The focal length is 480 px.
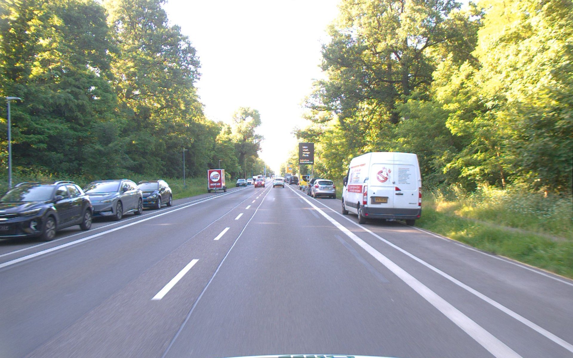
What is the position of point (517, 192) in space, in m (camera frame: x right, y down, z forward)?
(9.81, 0.68, 20.86)

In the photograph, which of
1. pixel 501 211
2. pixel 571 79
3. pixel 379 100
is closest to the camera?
pixel 571 79

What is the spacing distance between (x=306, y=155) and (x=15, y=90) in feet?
150

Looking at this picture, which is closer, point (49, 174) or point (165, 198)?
point (165, 198)

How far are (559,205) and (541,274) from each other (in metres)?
10.5

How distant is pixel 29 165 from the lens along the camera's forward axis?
106 ft

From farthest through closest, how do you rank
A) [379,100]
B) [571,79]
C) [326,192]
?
[379,100], [326,192], [571,79]

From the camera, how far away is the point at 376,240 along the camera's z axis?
12.5 meters

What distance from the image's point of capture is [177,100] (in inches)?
2134

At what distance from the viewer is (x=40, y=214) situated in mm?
12452

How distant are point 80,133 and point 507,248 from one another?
111ft

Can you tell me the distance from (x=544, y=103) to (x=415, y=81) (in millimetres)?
30086

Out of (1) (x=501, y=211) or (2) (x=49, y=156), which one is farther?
(2) (x=49, y=156)

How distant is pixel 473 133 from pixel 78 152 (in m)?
28.4

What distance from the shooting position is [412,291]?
6699 millimetres

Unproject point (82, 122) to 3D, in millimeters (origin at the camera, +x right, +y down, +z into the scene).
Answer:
(-15730, -3825, 36335)

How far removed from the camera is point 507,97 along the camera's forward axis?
31284 millimetres

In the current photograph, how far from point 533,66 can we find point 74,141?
3104cm

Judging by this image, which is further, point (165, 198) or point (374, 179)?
point (165, 198)

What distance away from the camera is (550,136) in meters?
17.4

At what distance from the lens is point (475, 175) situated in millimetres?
25603

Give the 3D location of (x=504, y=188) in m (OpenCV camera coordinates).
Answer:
(9.80, 0.56, 22.11)

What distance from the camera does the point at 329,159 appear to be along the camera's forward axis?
77.4 m
